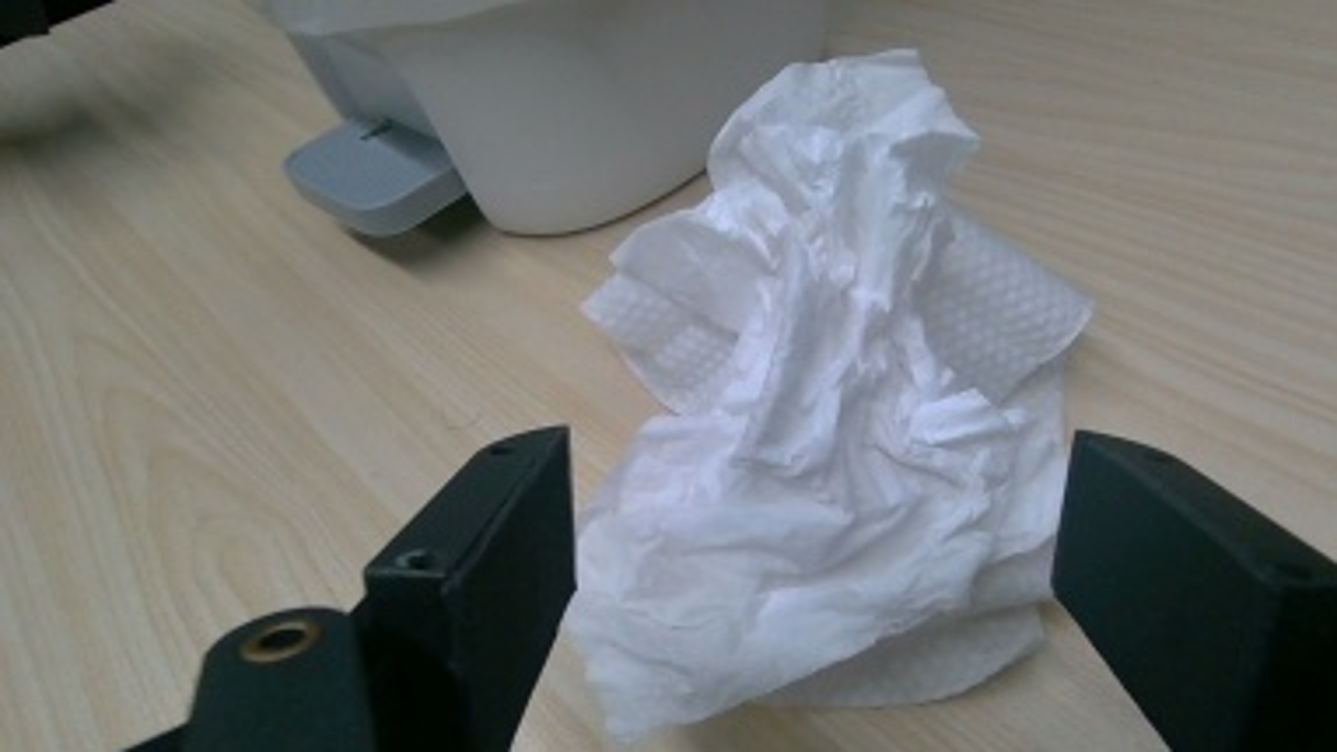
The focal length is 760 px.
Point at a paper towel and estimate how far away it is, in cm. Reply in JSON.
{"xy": [824, 421], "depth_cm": 14.5}
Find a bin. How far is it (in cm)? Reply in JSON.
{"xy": [579, 106], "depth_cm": 22.5}
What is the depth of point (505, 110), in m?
0.219
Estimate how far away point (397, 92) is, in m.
0.244
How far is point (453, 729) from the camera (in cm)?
6.9
